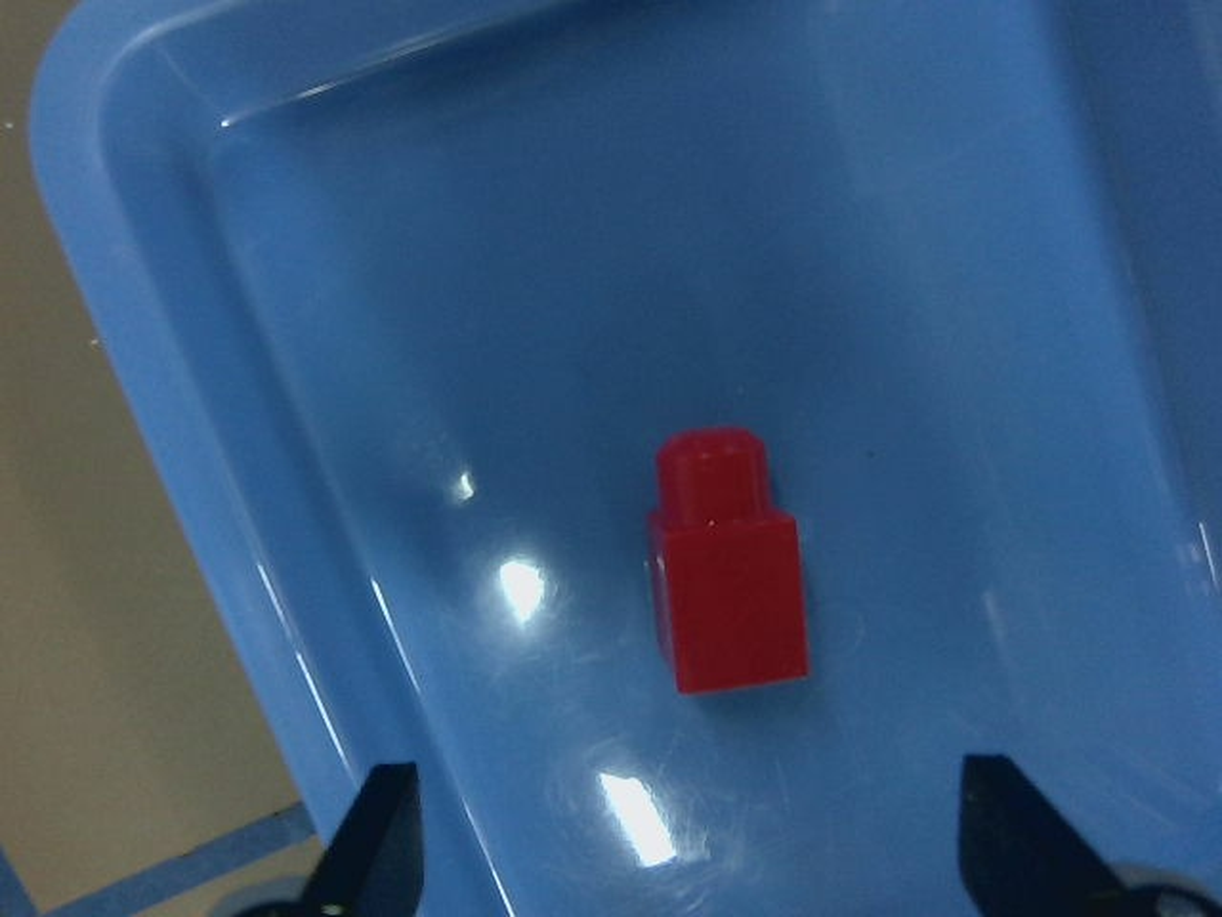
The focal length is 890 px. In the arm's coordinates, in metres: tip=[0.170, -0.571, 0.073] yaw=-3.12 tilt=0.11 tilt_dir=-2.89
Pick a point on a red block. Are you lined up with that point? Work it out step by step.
Red block: at (730, 575)
Spot straight below the gripper: (635, 658)
Error right in the image: about 0.019 m
Error up in the image: about 0.029 m
Image right, in the arm's axes = (cos(yaw), sin(yaw)) = (cos(-3.12), sin(-3.12)) = (-1.000, -0.022)
Image up, in the arm's axes = (-sin(yaw), cos(yaw)) = (0.022, -1.000)
Move = error right * image right + error up * image up = 0.019 * (-1.000, -0.022) + 0.029 * (0.022, -1.000) = (-0.018, -0.029) m
New position = tip + move = (0.170, -0.571) + (-0.018, -0.029) = (0.152, -0.600) m
Length of the move = sqrt((-0.018)^2 + (-0.029)^2) = 0.034 m
Lined up (within 0.02 m)? 0.034 >= 0.02, so no
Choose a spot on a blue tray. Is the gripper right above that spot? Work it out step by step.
Blue tray: at (289, 383)
Spot straight below the gripper: (635, 658)
Error right in the image: about -0.082 m
Error up in the image: about 0.075 m
Image right, in the arm's axes = (cos(yaw), sin(yaw)) = (cos(-3.12), sin(-3.12)) = (-1.000, -0.022)
Image up, in the arm's axes = (-sin(yaw), cos(yaw)) = (0.022, -1.000)
Move = error right * image right + error up * image up = -0.082 * (-1.000, -0.022) + 0.075 * (0.022, -1.000) = (0.084, -0.073) m
New position = tip + move = (0.170, -0.571) + (0.084, -0.073) = (0.254, -0.644) m
Length of the move = sqrt(0.084^2 + (-0.073)^2) = 0.111 m
Lined up (within 0.02 m)? 0.111 >= 0.02, so no
